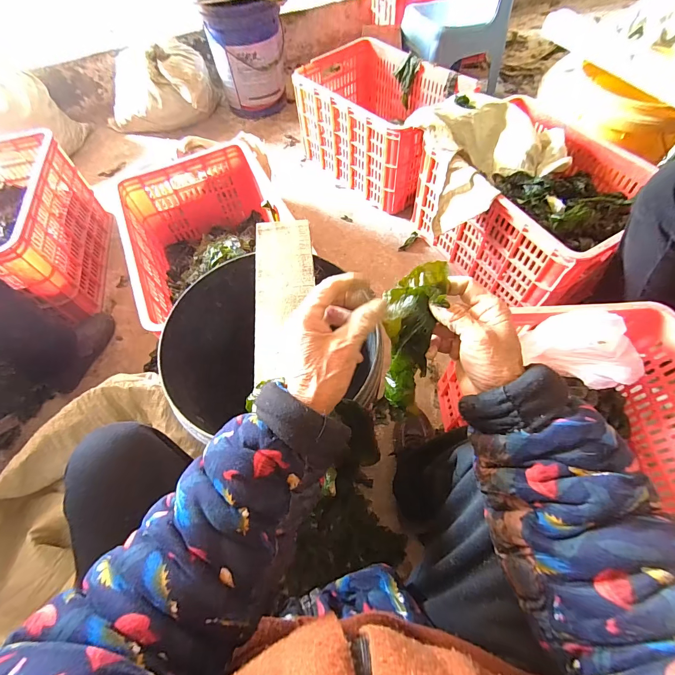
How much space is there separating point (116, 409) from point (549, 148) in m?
1.12

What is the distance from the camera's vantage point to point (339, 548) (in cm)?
67.1

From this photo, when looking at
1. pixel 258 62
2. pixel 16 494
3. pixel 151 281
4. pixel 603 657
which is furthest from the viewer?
pixel 258 62

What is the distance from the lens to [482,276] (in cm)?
92.2

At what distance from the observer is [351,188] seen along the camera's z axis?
119.8 cm

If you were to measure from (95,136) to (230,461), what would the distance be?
185.7 cm

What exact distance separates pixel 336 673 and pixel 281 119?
1748 mm

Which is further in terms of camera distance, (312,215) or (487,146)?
(312,215)

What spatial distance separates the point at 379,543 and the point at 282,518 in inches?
19.57

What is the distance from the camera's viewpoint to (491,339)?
0.28 m

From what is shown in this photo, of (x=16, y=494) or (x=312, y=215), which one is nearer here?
(x=16, y=494)

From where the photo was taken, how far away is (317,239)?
3.602ft

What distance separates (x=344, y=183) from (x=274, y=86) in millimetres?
633

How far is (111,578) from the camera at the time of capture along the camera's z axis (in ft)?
0.75

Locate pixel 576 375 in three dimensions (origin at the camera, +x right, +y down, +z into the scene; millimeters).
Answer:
(424, 67, 602)

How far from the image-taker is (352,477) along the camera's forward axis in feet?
2.41

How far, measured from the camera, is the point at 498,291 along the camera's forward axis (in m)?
0.89

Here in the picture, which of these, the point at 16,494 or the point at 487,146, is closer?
the point at 16,494

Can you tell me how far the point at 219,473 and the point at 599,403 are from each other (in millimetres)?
708

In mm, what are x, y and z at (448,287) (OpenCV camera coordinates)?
(100, -46, 307)

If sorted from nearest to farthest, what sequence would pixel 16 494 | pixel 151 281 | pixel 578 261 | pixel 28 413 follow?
pixel 16 494 < pixel 578 261 < pixel 151 281 < pixel 28 413

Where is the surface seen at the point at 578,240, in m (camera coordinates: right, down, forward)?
(0.530, -0.213, 0.746)

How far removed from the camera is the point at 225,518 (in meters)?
0.23
